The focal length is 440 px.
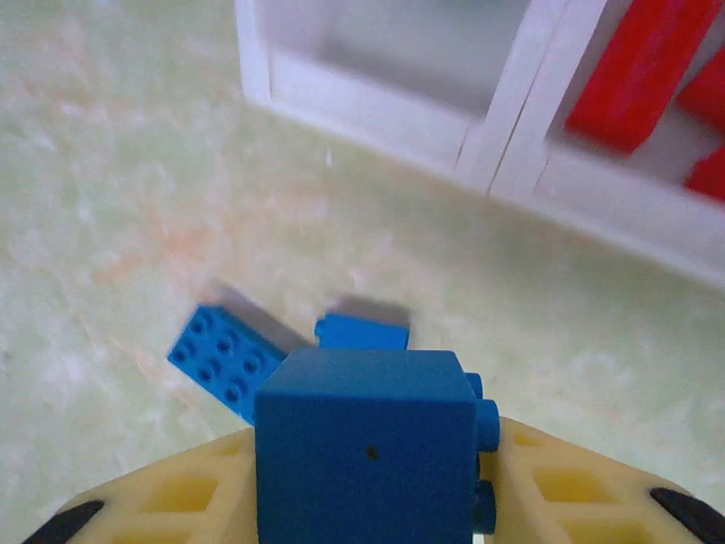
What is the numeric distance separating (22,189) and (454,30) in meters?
0.264

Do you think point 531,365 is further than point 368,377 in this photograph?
Yes

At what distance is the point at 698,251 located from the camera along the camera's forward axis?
6.20 inches

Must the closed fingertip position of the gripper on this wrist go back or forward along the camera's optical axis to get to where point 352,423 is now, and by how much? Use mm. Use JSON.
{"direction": "back", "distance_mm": 19}

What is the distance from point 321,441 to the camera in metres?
0.074

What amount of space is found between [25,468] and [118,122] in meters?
0.201

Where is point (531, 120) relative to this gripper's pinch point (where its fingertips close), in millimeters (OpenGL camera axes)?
(56, 90, -60)

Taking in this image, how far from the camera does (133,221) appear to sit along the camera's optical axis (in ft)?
0.804

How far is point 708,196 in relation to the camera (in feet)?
0.580

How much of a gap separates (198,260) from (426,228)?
0.398 feet

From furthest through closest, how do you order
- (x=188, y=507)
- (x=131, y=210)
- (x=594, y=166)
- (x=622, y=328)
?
(x=131, y=210), (x=622, y=328), (x=594, y=166), (x=188, y=507)

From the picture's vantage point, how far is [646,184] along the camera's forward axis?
6.07 inches

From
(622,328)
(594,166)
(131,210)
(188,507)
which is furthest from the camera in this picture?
(131,210)

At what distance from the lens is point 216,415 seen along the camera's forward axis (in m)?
0.225

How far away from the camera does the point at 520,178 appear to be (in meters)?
0.169

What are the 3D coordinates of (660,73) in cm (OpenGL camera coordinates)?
(12.0, 8.1, -17.7)

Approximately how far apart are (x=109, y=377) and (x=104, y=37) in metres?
0.200

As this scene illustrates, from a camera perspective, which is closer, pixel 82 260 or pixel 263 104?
pixel 263 104

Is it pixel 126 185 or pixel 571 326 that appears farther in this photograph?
pixel 126 185

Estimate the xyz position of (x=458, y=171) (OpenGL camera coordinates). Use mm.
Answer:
(38, 41, -180)

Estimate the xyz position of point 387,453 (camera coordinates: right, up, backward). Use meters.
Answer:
(0.004, -0.030, -0.074)

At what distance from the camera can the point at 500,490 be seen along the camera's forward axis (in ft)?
0.207

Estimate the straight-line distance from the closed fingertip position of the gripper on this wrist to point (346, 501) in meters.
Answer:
0.019

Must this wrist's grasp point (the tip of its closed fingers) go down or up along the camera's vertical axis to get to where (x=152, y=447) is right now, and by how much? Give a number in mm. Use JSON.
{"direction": "down", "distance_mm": 55}

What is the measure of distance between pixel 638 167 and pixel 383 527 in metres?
0.192

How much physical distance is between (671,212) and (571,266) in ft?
0.167

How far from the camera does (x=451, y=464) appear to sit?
0.073 metres
